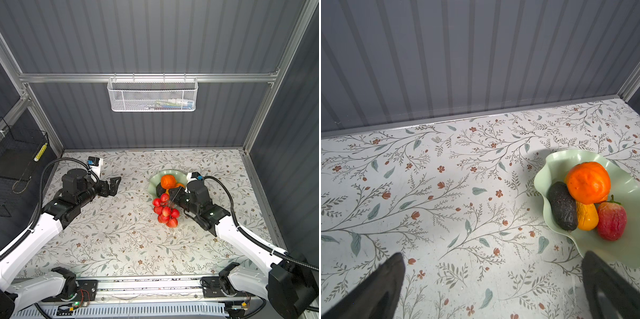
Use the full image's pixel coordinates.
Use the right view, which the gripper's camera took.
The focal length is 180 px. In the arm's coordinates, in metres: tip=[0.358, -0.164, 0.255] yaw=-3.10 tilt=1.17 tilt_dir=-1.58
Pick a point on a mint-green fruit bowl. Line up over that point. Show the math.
Mint-green fruit bowl: at (629, 249)
Where the gripper would land: (475, 302)
Gap right in the picture ≈ 0.265 m
Gap up in the picture ≈ 0.066 m
Picture right, in the arm's axes = (cos(yaw), sin(yaw)) = (cos(-3.10), sin(-3.10)) = (-0.999, -0.042)
Picture up, in the arm's axes = (-sin(yaw), cos(yaw)) = (0.042, -0.999)
Move = gap right × picture right + gap up × picture up = 0.265 × (-0.999, -0.042) + 0.066 × (0.042, -0.999) = (-0.262, -0.077) m
New position = tip + move = (0.358, -0.164) + (-0.262, -0.077) = (0.096, -0.241) m
Distance to move = √((-0.262)² + (-0.077)²) = 0.273 m
Lined up before moving (within 0.02 m)? 0.273 ≥ 0.02, so no
